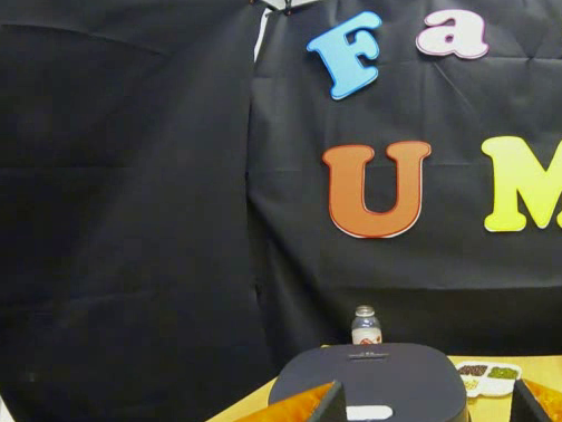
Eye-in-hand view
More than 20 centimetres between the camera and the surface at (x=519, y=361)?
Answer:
Yes
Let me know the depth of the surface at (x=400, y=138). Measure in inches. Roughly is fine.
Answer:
About 37 inches
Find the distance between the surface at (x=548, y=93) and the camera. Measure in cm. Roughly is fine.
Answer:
About 73 centimetres
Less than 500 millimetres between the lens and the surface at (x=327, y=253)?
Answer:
No
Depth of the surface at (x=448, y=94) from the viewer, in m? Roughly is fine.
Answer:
About 0.88 metres
